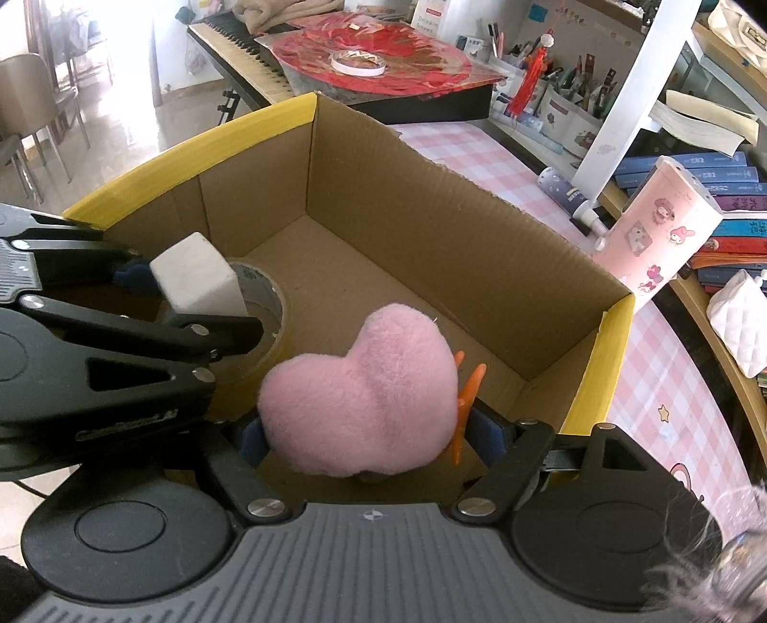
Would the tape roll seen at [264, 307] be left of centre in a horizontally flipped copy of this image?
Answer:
no
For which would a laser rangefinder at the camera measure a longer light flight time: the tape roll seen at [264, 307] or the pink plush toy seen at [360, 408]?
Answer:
the tape roll
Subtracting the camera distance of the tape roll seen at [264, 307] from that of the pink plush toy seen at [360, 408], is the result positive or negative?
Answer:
negative
